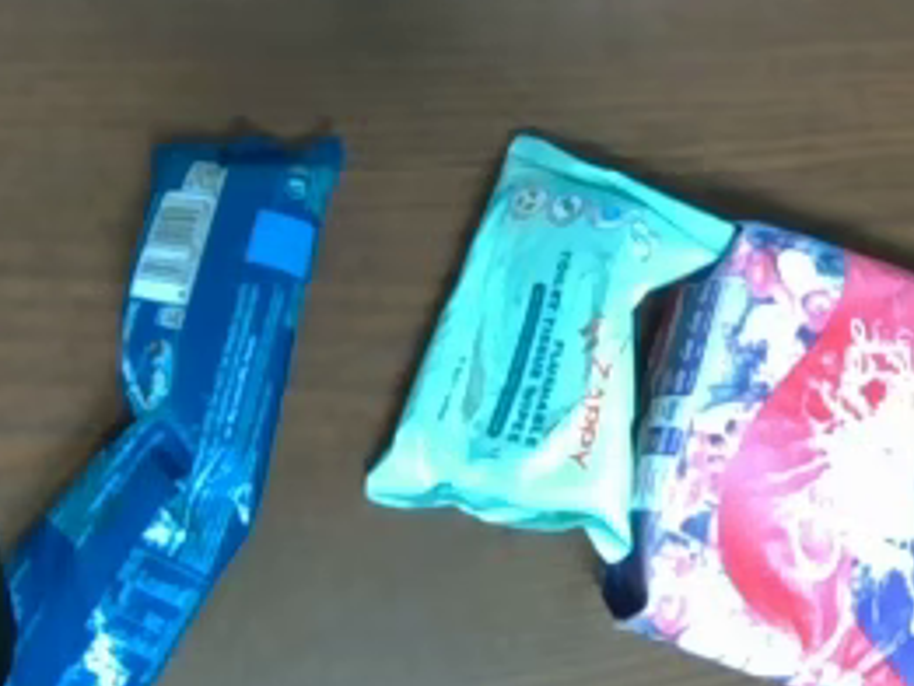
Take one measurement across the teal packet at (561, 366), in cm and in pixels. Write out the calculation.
Actual span ≈ 11.5 cm
Endpoints: (495, 523), (640, 185)
Span in pixels = √((640 − 495)² + (523 − 185)²) = 368 px
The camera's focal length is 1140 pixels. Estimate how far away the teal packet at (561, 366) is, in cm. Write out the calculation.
Distance = focal length × actual span ÷ span in pixels = 1140 × 11.5 ÷ 368 = 35.6 cm
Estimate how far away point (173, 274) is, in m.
0.331
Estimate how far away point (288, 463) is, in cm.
35.5
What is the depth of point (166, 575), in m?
0.311
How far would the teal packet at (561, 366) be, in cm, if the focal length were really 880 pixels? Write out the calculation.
Distance = focal length × actual span ÷ span in pixels = 880 × 11.5 ÷ 368 = 27.5 cm
